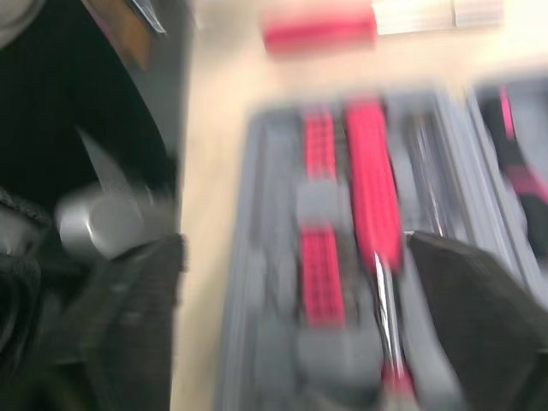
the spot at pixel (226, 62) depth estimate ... 11.1 inches
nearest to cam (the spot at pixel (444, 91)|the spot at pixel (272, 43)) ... the spot at pixel (444, 91)
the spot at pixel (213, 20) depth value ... 12.6 inches
